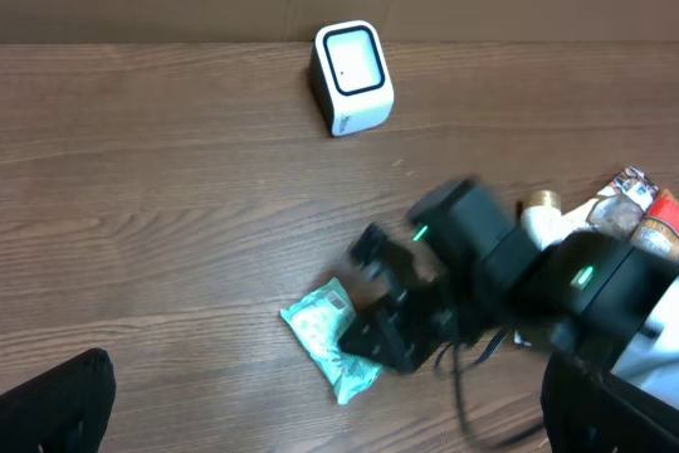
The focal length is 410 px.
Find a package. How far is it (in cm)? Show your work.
Position in the image: (321, 315)
Edges: (308, 295), (368, 387)
Span in pixels = √((368 − 308)² + (387 − 295)²) = 110 px
Real span ≈ 12.5 cm
Depth = focal length × real span / span in pixels = 410 × 12.5 / 110 = 46.6 cm
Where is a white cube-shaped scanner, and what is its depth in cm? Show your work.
Position in the image: (351, 83)
Edges: (334, 24), (363, 128)
Span in pixels = √((363 − 334)² + (128 − 24)²) = 108 px
Real span ≈ 13.8 cm
Depth = focal length × real span / span in pixels = 410 × 13.8 / 108 = 52.4 cm
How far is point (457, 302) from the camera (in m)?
0.327
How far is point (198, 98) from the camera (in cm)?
56.0
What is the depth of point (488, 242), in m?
0.291
